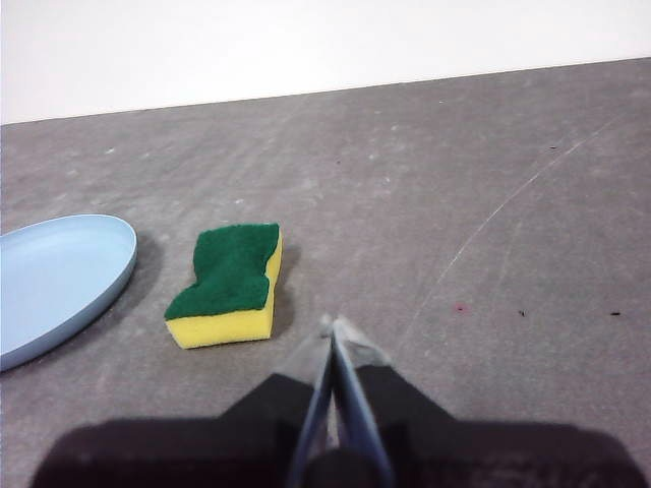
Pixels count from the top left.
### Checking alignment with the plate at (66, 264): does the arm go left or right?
left

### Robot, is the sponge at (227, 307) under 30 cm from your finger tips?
Yes

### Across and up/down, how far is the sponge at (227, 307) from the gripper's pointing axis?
6.7 cm to the left and 7.2 cm down

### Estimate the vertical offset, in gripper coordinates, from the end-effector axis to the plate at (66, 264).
9.9 cm down

